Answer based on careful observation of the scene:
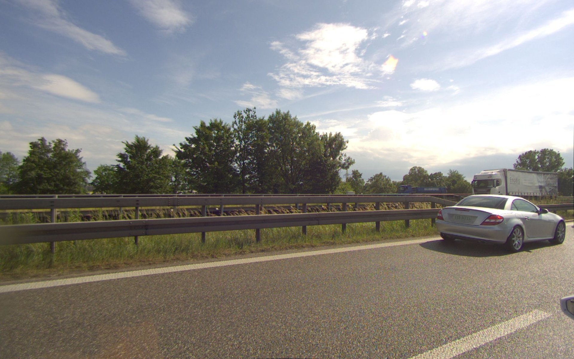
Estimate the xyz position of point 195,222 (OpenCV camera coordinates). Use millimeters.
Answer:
(-1959, 825, 6188)

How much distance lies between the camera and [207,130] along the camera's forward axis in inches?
1190

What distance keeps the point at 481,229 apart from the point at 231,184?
89.3 feet

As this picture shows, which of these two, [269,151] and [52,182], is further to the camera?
[52,182]

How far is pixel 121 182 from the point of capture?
33578mm

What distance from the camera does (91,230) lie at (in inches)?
211

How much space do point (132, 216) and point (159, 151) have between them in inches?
1336

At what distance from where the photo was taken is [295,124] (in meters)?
32.7

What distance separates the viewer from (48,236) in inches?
197

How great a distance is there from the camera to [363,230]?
8.67 m

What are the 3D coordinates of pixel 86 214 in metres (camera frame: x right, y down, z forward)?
(-4.33, 0.66, 6.28)

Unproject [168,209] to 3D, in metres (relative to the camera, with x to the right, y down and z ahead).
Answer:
(-3.22, 0.70, 7.83)

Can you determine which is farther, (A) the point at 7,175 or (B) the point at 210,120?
(A) the point at 7,175

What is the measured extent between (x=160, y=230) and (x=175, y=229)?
0.92 ft

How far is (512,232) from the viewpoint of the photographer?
274 inches

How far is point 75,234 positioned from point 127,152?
33.6 m

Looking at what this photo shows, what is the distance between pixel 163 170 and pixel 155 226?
3241cm

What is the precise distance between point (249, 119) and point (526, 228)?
89.8 ft

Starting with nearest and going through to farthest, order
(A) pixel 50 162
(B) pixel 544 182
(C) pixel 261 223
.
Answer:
(C) pixel 261 223, (A) pixel 50 162, (B) pixel 544 182

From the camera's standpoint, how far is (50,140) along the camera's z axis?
35.1 metres

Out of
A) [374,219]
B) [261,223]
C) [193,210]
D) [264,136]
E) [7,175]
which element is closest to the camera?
[261,223]

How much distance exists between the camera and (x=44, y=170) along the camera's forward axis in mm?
33295

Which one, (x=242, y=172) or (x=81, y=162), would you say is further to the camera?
(x=81, y=162)
